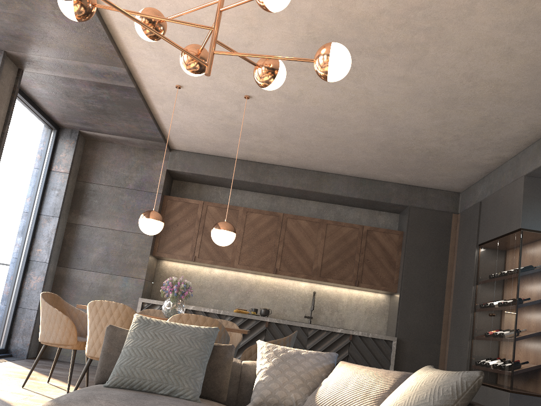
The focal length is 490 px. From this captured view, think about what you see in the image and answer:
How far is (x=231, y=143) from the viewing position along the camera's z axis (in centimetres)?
641

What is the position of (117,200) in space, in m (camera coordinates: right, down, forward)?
(-2.09, -0.03, 6.77)

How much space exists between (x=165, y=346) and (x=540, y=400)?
3.84m

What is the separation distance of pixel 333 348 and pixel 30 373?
359cm

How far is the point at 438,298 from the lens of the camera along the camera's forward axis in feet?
21.2

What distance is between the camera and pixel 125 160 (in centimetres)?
691

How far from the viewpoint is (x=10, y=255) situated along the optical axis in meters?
5.85

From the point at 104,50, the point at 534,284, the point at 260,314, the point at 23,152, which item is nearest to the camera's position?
the point at 104,50

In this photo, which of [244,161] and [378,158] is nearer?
[378,158]

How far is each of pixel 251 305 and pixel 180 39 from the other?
3.91 meters

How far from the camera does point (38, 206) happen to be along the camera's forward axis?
633cm

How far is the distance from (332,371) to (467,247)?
13.1 ft

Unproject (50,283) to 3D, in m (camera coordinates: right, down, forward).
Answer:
(-2.89, 1.05, 6.41)

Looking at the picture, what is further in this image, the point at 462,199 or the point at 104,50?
the point at 462,199

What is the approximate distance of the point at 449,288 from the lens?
6.50m

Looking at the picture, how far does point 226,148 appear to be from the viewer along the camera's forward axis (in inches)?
261

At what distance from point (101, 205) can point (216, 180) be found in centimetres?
161

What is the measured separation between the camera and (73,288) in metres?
6.46

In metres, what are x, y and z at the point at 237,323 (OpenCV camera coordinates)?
(-0.43, 1.57, 6.29)

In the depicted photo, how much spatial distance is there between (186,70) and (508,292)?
3.91 metres

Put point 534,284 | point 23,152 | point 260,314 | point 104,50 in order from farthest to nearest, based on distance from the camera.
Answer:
point 260,314 → point 23,152 → point 534,284 → point 104,50

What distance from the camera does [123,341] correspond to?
2.85 meters

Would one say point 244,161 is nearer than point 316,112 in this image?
No
